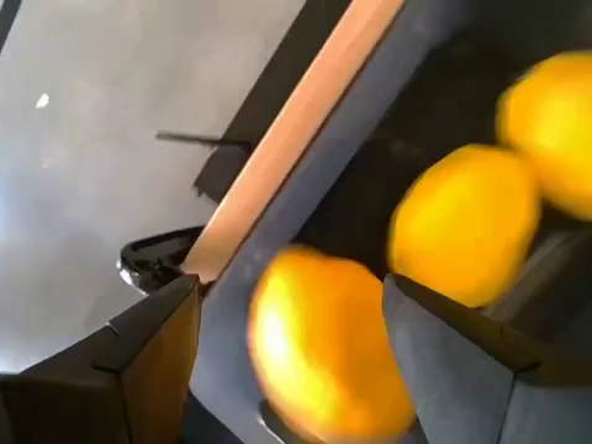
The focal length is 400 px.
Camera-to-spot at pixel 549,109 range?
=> Around 14.4 cm.
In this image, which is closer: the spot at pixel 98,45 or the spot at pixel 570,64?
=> The spot at pixel 570,64.
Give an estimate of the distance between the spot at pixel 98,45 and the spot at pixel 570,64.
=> Around 27.6 cm.
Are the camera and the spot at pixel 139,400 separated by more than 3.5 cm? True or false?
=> True.
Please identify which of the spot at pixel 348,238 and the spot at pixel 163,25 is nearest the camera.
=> The spot at pixel 348,238.
